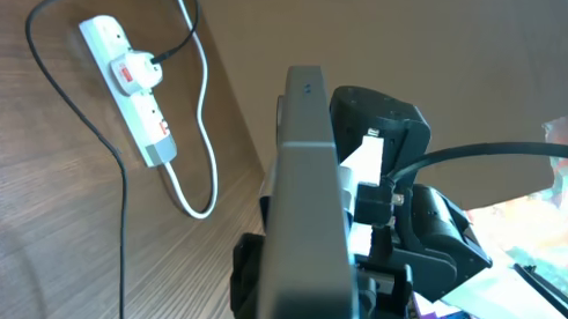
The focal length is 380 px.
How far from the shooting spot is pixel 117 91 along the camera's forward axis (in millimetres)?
490

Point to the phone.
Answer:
(308, 205)

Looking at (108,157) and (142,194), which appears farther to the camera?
(142,194)

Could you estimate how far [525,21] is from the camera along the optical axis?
749mm

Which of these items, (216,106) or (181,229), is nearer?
(181,229)

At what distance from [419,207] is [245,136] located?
656 millimetres

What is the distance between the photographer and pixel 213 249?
0.62 metres

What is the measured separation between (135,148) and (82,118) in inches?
3.40

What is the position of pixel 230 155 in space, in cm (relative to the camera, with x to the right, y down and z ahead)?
(-11.0, -0.8, 78.9)

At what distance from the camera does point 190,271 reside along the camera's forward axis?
0.54 metres

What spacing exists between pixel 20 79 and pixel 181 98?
0.30 m

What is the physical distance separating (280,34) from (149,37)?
0.32m

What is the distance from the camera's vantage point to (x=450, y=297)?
11.19 inches

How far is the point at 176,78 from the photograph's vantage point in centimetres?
66.8

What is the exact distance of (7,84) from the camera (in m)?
0.36

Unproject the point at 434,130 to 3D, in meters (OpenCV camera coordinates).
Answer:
(0.348, -0.068, 0.848)

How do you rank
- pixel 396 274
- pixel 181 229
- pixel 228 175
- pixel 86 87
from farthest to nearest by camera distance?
pixel 228 175 > pixel 181 229 > pixel 86 87 > pixel 396 274

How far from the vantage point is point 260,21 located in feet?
2.78
